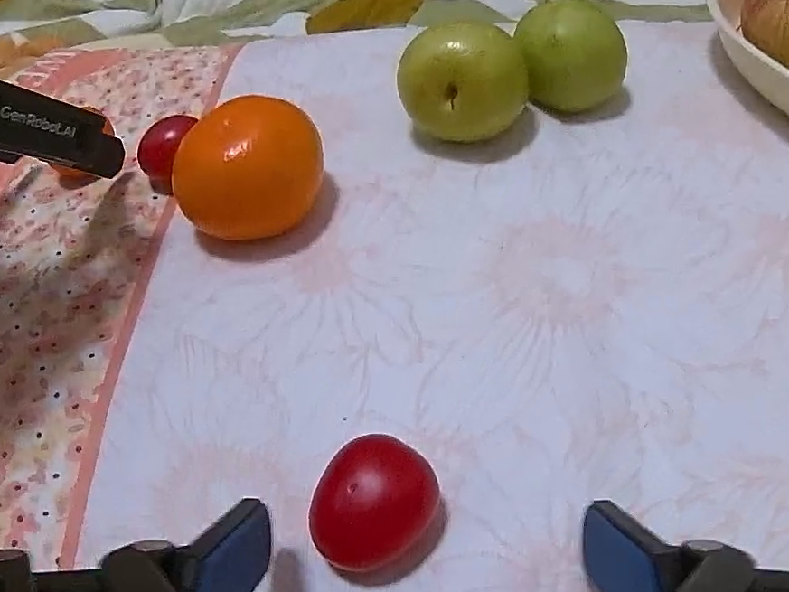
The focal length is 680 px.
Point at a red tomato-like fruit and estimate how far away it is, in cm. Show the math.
Pixel: (375, 499)
Edge pixels: (333, 565), (411, 448)
Span in pixels = sqrt((411 - 333)^2 + (565 - 448)^2) = 141 px
True span ≈ 3.5 cm
Depth = focal length * true span / span in pixels = 680 * 3.5 / 141 = 16.9 cm
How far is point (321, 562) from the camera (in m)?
0.173
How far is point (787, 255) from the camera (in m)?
0.230
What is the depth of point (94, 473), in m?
0.194
